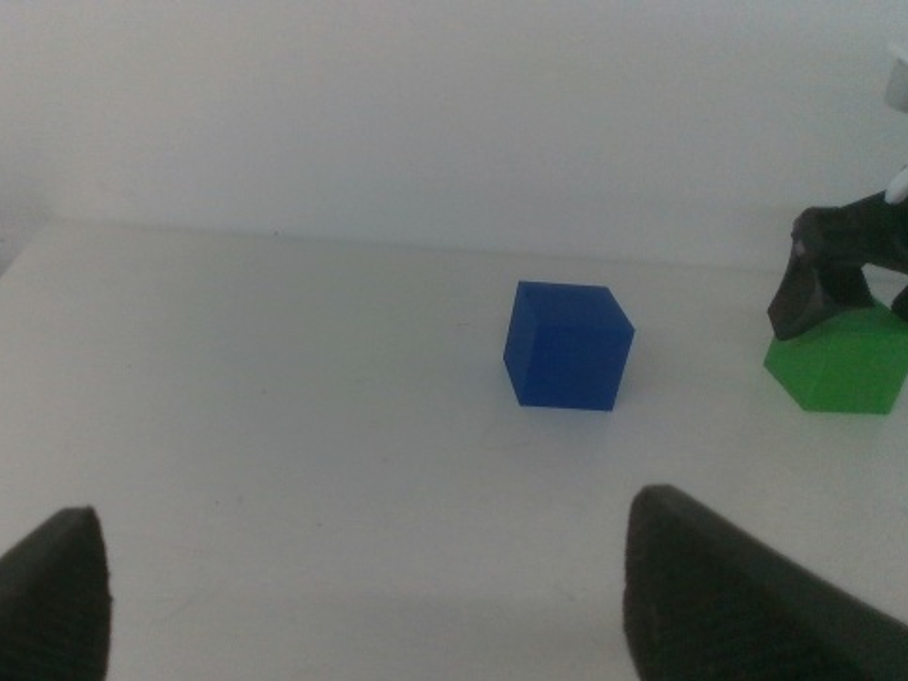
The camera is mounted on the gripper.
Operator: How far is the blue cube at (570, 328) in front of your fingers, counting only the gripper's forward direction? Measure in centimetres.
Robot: About 30.7 cm
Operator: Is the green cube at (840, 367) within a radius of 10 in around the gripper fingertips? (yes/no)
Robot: No
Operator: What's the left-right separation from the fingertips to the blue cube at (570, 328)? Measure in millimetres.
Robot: 111 mm to the right
